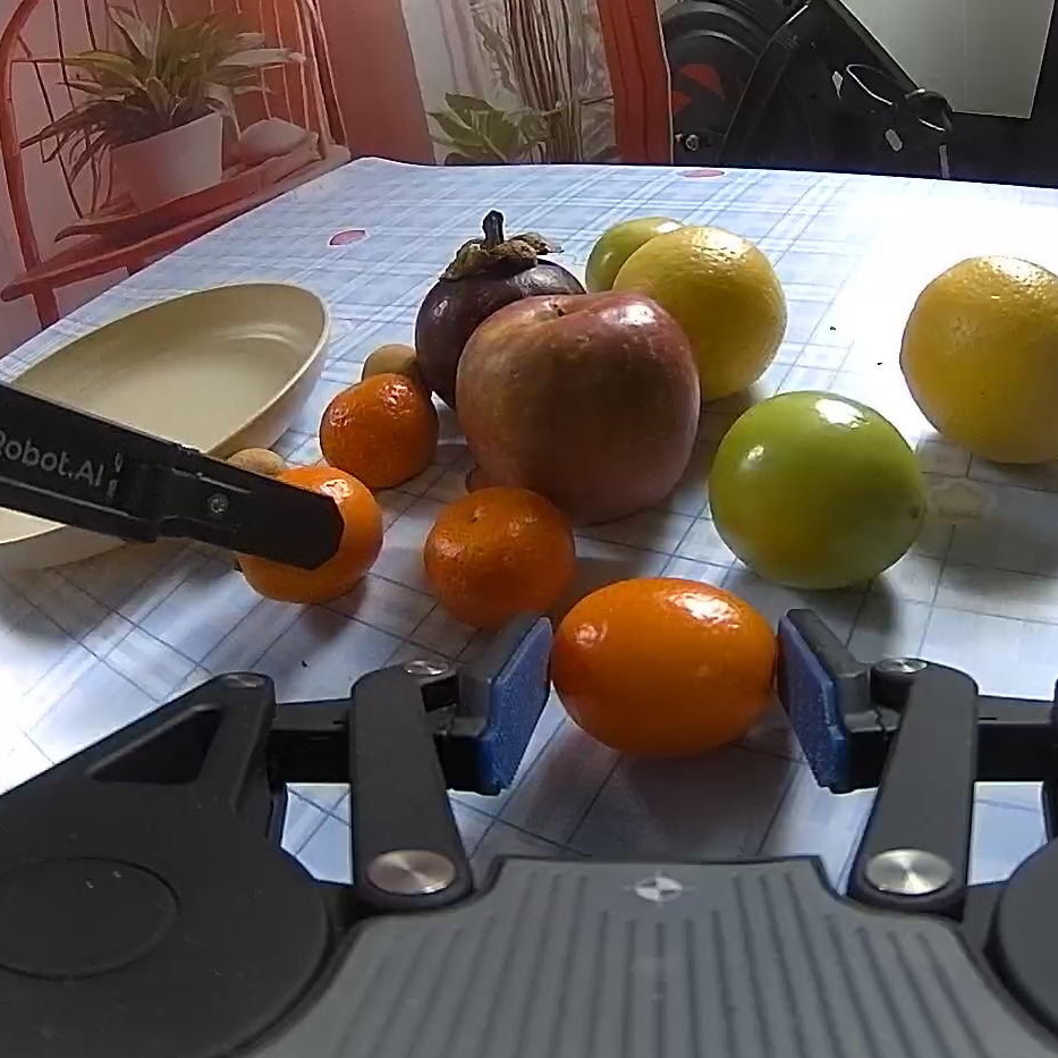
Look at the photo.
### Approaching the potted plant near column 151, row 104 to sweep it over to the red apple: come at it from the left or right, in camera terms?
Left

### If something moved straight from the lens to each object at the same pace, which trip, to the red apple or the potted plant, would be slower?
The potted plant

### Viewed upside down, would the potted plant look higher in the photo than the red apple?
No

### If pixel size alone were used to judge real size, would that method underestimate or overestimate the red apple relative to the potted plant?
Overestimate

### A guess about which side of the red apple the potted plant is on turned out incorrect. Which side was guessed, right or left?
Right

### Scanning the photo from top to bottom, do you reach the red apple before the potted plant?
No

